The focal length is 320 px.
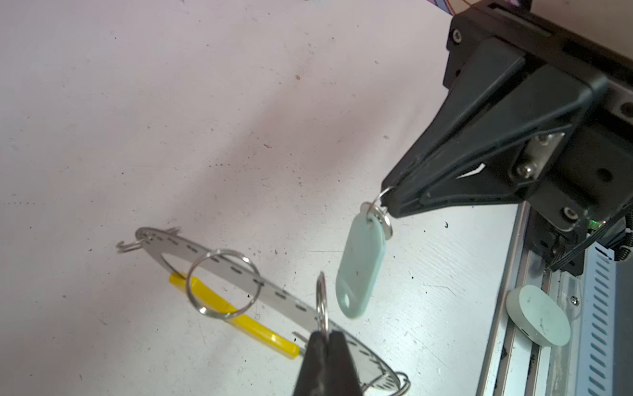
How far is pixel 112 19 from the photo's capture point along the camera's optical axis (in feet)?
1.272

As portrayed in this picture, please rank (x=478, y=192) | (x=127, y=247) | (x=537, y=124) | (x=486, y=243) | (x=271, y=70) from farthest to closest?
1. (x=271, y=70)
2. (x=486, y=243)
3. (x=127, y=247)
4. (x=478, y=192)
5. (x=537, y=124)

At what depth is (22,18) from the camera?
36.2 centimetres

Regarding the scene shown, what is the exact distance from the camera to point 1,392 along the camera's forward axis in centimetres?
24.1

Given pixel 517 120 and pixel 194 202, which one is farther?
pixel 194 202

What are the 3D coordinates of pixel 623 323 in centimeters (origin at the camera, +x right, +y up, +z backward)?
(34.7, -13.1, -36.7)

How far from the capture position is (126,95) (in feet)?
1.151

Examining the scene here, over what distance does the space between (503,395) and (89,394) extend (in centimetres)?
34.5

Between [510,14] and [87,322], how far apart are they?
0.341m

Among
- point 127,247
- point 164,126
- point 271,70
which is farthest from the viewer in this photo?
point 271,70

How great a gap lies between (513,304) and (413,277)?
10.3 cm

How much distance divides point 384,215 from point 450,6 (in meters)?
0.642

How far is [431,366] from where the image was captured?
30.7 cm

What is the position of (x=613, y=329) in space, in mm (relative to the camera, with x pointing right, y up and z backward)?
(330, -135, -361)

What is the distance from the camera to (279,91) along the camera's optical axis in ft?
1.302

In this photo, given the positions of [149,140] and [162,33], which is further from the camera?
[162,33]

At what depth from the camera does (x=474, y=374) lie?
312 millimetres

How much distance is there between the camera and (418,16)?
52.4cm

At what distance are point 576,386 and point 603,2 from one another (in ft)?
1.167

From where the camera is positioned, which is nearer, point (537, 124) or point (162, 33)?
point (537, 124)

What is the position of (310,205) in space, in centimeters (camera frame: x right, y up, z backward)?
(-0.6, -0.6, -34.5)

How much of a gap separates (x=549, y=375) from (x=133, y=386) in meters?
0.373

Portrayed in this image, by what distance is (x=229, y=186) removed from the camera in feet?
1.095
